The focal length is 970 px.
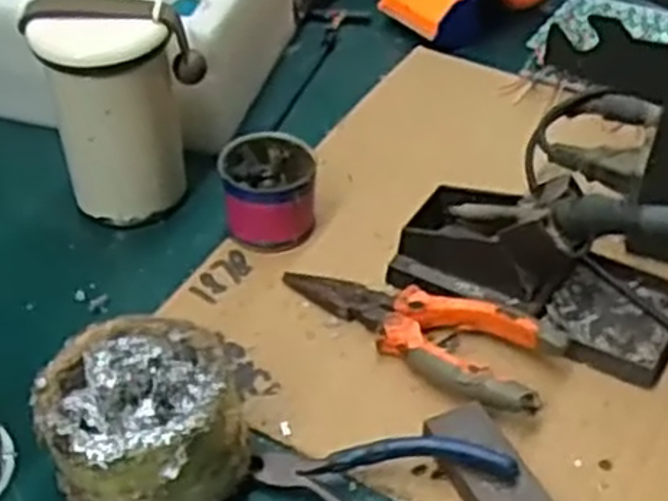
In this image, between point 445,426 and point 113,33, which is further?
point 113,33

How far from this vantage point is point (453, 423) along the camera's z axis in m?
0.455

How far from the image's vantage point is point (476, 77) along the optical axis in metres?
0.688

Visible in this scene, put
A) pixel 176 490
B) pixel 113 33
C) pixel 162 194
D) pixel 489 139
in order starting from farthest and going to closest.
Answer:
pixel 489 139 > pixel 162 194 > pixel 113 33 > pixel 176 490

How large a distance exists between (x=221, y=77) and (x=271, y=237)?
0.396ft

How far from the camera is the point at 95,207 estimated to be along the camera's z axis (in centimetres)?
59.1

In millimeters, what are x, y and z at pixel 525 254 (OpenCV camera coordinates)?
(101, 2, 514)

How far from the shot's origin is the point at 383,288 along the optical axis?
53.8 centimetres

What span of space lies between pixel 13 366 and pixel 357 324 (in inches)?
7.17

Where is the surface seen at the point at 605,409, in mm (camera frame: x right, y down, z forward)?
(133, 78, 476)

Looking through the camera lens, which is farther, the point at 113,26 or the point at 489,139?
the point at 489,139

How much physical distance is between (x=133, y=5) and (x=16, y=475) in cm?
25.4

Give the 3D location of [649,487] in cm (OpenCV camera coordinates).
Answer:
(14.5, 10.9, 44.4)

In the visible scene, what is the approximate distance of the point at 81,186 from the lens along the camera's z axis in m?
0.587

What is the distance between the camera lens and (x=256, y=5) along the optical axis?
2.180 feet

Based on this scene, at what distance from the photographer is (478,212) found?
0.529 meters

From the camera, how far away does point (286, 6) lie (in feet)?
2.402

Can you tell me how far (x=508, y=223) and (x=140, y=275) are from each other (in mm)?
214

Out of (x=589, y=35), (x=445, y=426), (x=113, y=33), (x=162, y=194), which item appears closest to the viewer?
(x=445, y=426)

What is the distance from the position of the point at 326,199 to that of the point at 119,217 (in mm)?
128

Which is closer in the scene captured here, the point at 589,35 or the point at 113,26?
the point at 113,26

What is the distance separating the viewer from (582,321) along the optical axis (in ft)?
1.687

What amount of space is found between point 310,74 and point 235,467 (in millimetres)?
364
